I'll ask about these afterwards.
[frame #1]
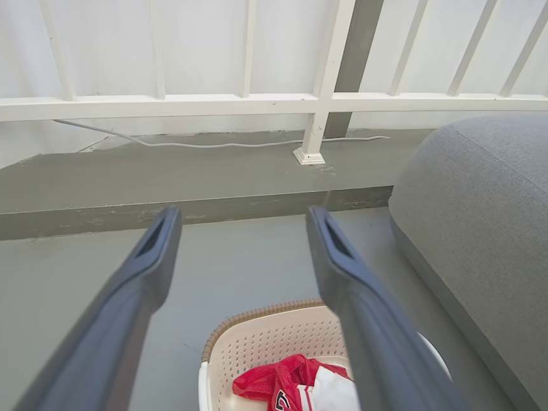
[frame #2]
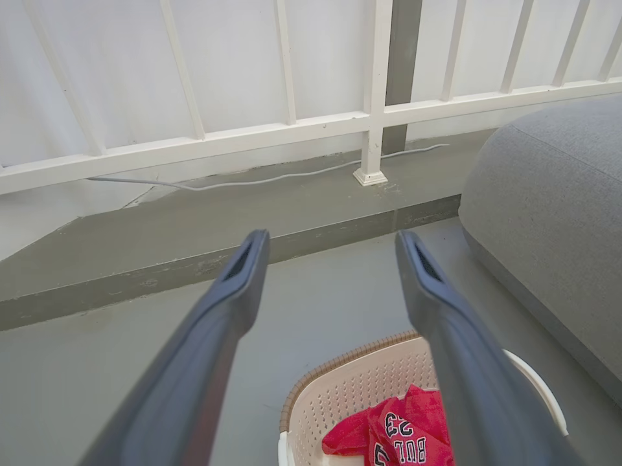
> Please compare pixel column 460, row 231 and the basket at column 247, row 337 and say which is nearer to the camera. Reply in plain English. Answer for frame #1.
Of the basket at column 247, row 337 and pixel column 460, row 231, the one nearer the lens is the basket at column 247, row 337.
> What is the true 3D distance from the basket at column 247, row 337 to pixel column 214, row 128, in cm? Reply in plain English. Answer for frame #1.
Taking depth into account, the basket at column 247, row 337 and pixel column 214, row 128 are 70.7 cm apart.
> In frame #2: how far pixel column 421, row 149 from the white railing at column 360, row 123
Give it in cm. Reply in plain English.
From pixel column 421, row 149 to the white railing at column 360, row 123 it is 32.9 cm.
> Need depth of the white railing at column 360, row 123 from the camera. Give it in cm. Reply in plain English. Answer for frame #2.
The z-distance from the camera to the white railing at column 360, row 123 is 71.5 cm.
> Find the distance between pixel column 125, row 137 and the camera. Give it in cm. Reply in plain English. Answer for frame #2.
From the lens, pixel column 125, row 137 is about 80.9 cm away.
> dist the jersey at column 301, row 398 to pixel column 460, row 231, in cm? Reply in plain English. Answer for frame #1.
Going straight from the jersey at column 301, row 398 to pixel column 460, row 231 covers 35.2 cm.
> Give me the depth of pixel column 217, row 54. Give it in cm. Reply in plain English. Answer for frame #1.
As far as I can tell, pixel column 217, row 54 is 86.6 cm from the camera.
